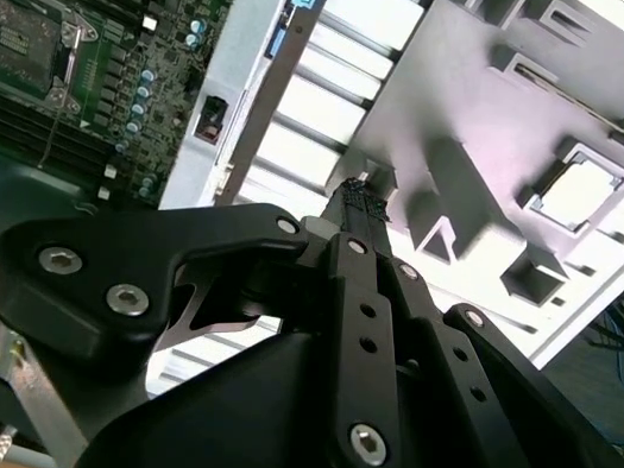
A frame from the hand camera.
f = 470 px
* **the surface at (257, 36) to the surface at (163, 250) dist:** 118 mm
* **more distant of the surface at (352, 145) / the surface at (215, 112):** The surface at (352, 145)
* **distance from the surface at (215, 112) to the surface at (352, 145):** 192 mm
* **farther target (the surface at (257, 36), the surface at (291, 254)):** The surface at (257, 36)
* **camera depth of the surface at (109, 263):** 78 mm
